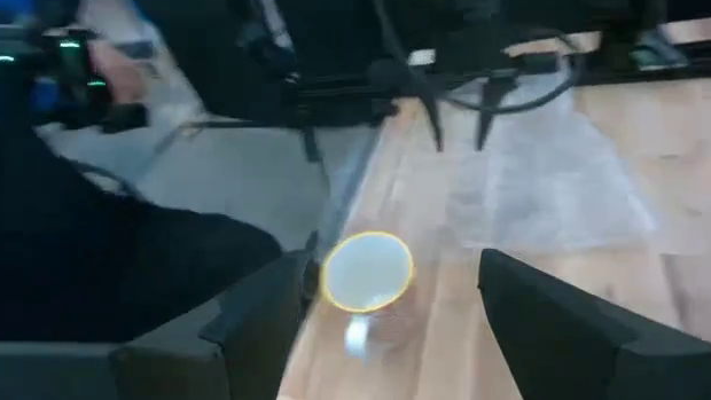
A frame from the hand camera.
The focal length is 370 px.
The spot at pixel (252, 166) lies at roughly 1.98 m from the camera.
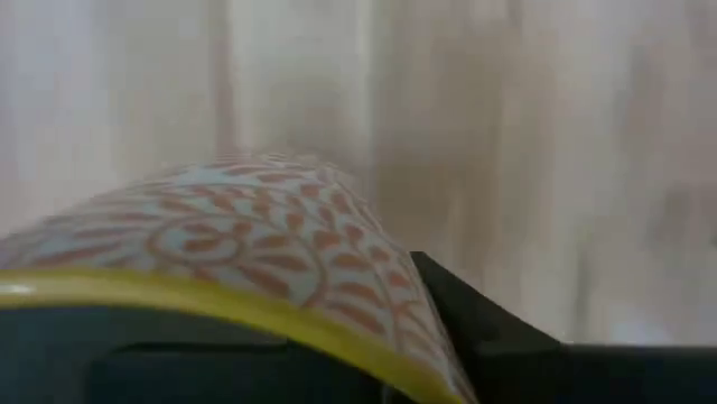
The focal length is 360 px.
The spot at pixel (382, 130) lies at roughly 0.14 m from the camera.
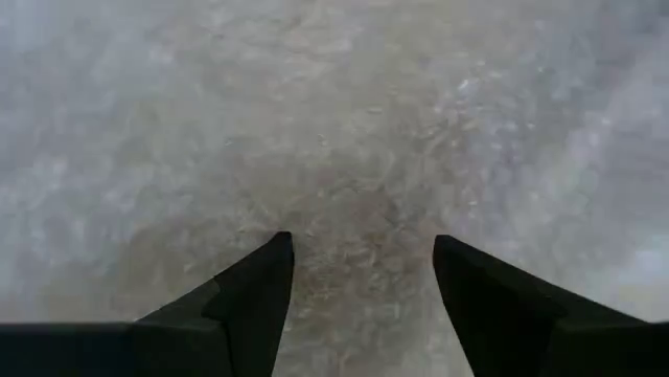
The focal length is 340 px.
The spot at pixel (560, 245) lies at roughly 0.13 m from the camera.
